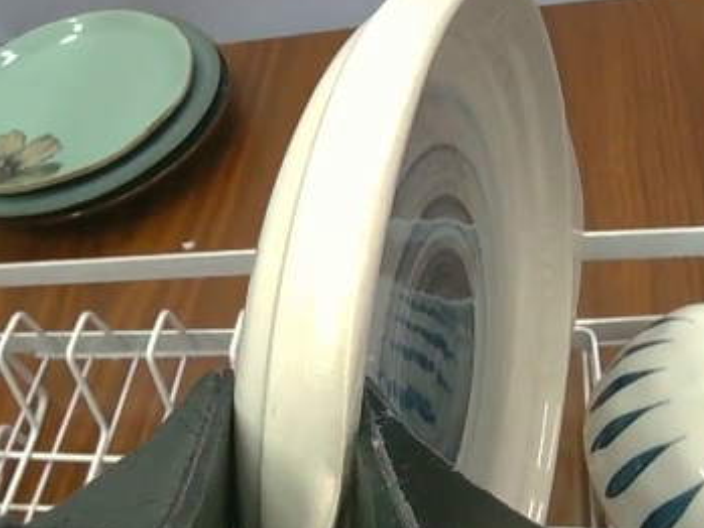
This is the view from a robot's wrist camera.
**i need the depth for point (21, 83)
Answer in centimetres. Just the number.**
57.8

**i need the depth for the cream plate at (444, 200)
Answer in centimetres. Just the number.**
20.4

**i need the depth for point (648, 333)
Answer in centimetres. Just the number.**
27.8

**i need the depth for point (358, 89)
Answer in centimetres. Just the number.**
12.6

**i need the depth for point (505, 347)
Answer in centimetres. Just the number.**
25.6

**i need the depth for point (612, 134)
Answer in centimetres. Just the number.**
48.7

